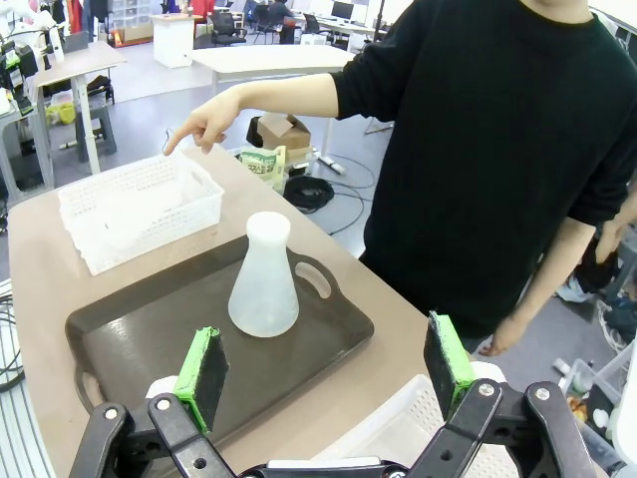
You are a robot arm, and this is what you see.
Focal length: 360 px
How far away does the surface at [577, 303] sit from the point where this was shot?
2011 mm

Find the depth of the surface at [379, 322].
555 mm

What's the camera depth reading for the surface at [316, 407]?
431 mm

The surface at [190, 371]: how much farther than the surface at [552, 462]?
44 mm

